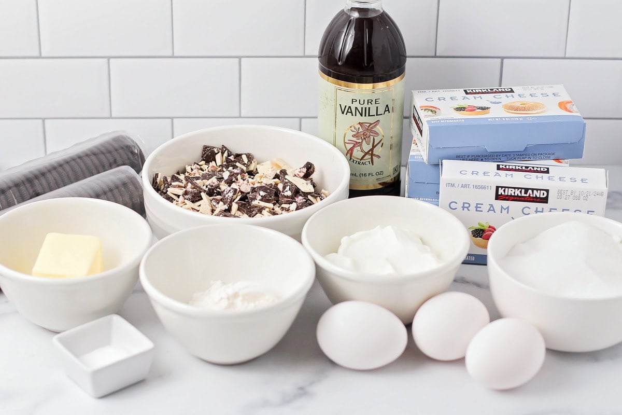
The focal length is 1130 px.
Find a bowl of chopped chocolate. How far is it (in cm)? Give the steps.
Position in the image: (241, 179)
Opposite edges: (144, 187), (349, 171)
Span in the image = √((349 − 144)² + (187 − 171)²) = 206 px
Actual span ≈ 15.9 cm
Depth = focal length × actual span / span in the image = 1130 × 15.9 / 206 = 87.2 cm
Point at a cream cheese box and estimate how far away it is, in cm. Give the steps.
Position in the image: (497, 124)
Opposite edges: (410, 122), (584, 125)
Span in the image = √((584 − 410)² + (125 − 122)²) = 174 px
Actual span ≈ 13.1 cm
Depth = focal length × actual span / span in the image = 1130 × 13.1 / 174 = 85.1 cm
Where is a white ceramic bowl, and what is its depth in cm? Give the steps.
Position in the image: (262, 151)
Opposite edges: (142, 183), (345, 162)
Span in the image = √((345 − 142)² + (183 − 162)²) = 204 px
Actual span ≈ 16.1 cm
Depth = focal length × actual span / span in the image = 1130 × 16.1 / 204 = 89.2 cm
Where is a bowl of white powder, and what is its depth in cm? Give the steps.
Position in the image: (227, 289)
Opposite edges: (145, 289), (309, 289)
Span in the image = 309 − 145 = 164 px
Actual span ≈ 11.2 cm
Depth = focal length × actual span / span in the image = 1130 × 11.2 / 164 = 77.2 cm
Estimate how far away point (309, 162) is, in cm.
89.8
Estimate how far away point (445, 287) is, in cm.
77.0
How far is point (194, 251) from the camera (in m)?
0.791
